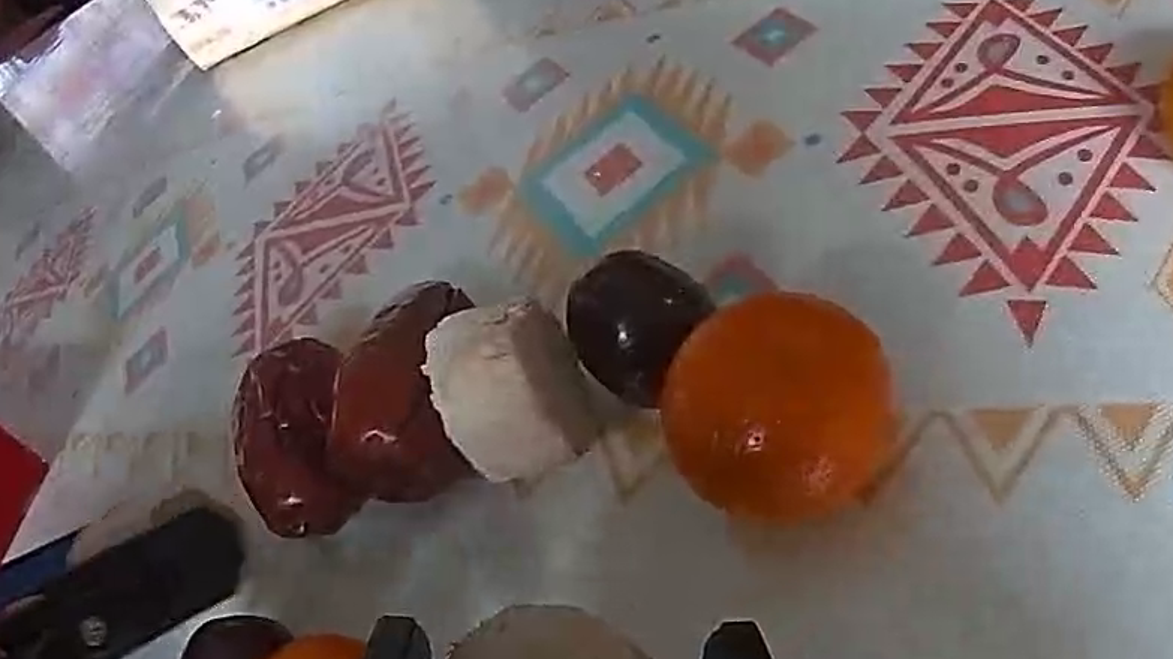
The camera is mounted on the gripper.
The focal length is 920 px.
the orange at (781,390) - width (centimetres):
3
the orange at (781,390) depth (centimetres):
12
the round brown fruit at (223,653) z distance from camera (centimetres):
15
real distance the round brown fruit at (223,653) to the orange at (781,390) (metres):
0.10
